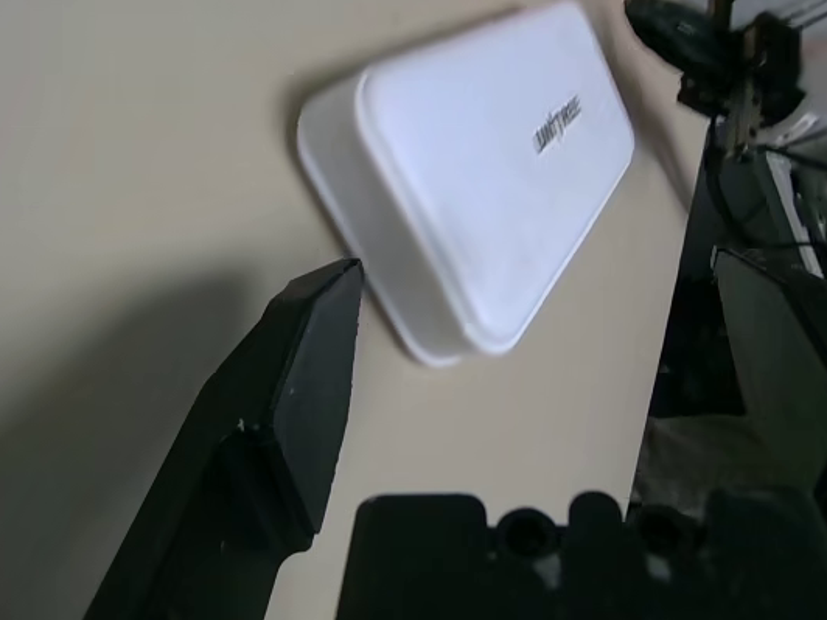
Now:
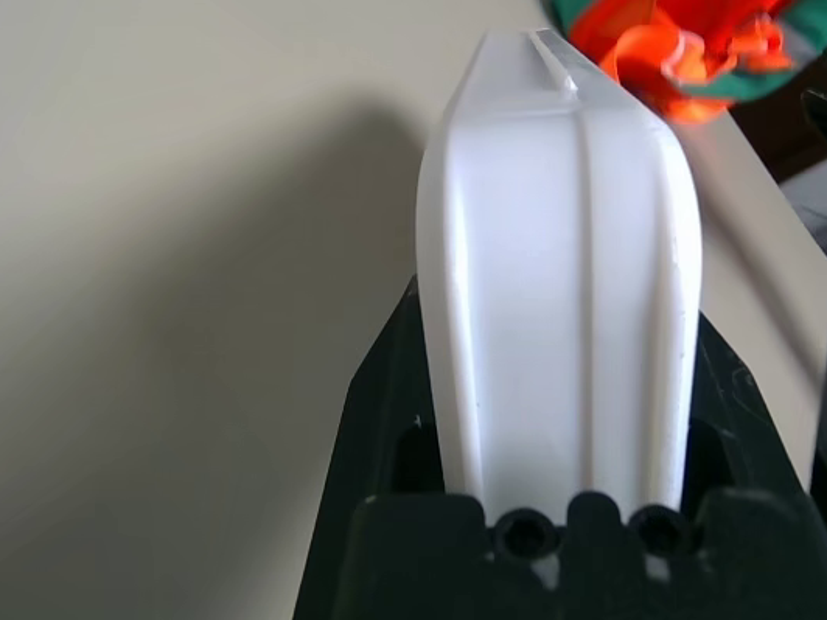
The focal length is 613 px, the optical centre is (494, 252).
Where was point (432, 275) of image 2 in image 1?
moved
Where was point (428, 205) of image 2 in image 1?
moved
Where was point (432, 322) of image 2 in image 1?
moved
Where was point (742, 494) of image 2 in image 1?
on the gripper
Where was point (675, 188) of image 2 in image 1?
moved
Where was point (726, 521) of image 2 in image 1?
on the gripper
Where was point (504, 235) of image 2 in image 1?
moved
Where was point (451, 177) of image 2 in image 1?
moved
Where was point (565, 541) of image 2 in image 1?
on the gripper
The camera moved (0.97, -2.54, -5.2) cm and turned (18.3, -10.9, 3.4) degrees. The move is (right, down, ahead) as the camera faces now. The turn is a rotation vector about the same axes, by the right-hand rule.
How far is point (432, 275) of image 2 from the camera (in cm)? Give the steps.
In image 1: it moved, so can't triangulate
Estimated depth ≈ 6.9 cm
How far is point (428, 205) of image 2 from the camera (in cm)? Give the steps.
In image 1: it moved, so can't triangulate
Estimated depth ≈ 6.9 cm
